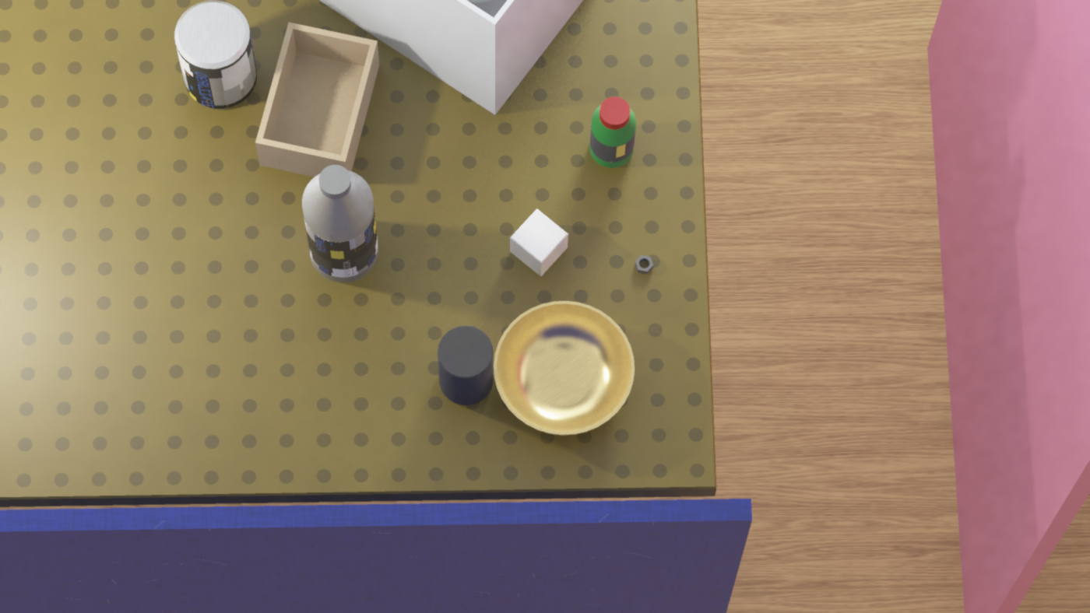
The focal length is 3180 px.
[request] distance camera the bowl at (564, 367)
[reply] 3.13 m
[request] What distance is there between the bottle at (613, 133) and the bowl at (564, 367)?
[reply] 0.24 m
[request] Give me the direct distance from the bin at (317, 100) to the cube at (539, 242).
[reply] 0.28 m
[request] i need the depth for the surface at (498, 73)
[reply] 3.14 m
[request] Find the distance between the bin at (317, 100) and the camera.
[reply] 3.22 m
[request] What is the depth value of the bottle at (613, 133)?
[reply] 3.14 m
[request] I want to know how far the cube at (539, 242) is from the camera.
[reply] 3.14 m
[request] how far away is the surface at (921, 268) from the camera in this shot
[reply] 3.94 m
